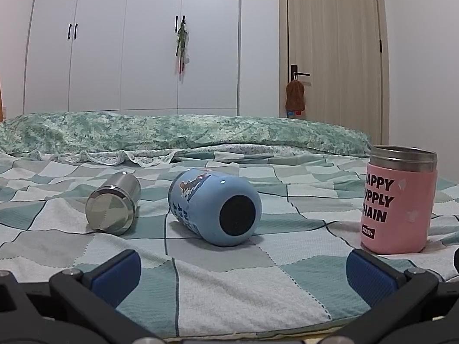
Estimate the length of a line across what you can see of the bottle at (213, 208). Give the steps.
Physical size ≈ 7.7 cm
Opposite edges: (206, 241), (221, 173)
Apparent size = √((221 − 206)² + (241 − 173)²) = 70 px
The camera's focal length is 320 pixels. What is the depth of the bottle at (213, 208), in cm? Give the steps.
Depth = focal length × physical size / apparent size = 320 × 7.7 / 70 = 35.2 cm
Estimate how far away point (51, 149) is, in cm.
106.1
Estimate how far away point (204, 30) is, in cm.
221.0
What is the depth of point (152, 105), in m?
2.245
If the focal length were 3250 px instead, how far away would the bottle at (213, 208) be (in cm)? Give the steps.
Depth = focal length × physical size / apparent size = 3250 × 7.7 / 70 = 357.5 cm
